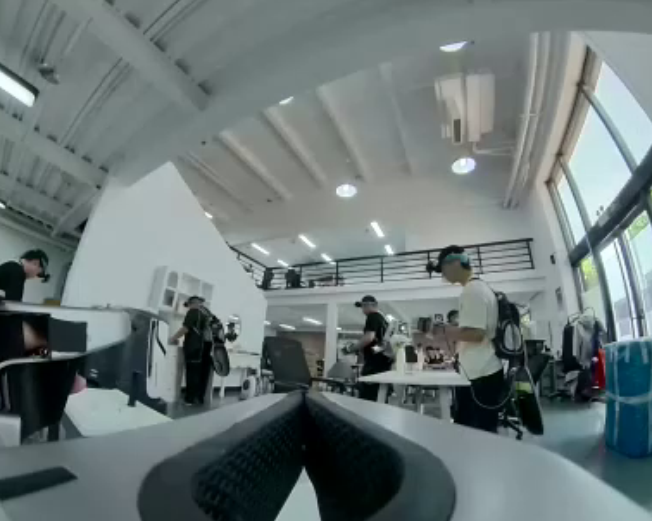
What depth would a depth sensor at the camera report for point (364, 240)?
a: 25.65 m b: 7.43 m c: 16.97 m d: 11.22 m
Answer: b
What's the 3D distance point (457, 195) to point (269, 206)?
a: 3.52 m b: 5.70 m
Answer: b
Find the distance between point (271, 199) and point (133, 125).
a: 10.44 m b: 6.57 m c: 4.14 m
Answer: b
